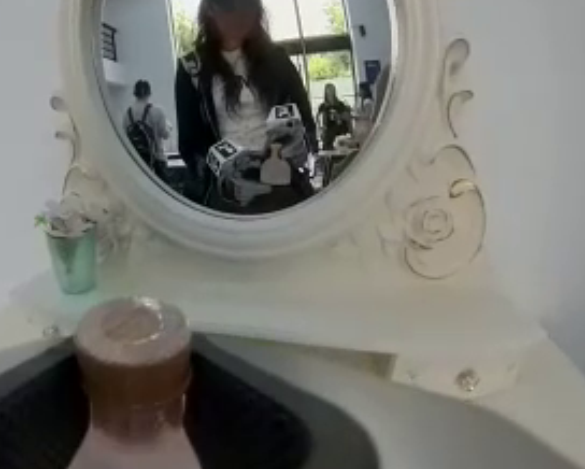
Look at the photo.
Question: From the camera, how far is the surface at (312, 209)?
Answer: 46.0 cm.

Question: What's the range from the camera to the surface at (340, 356)?
Answer: 46.8 cm.

Question: Give the depth of the surface at (93, 140) relative to the camera.
Answer: 41.2 cm.

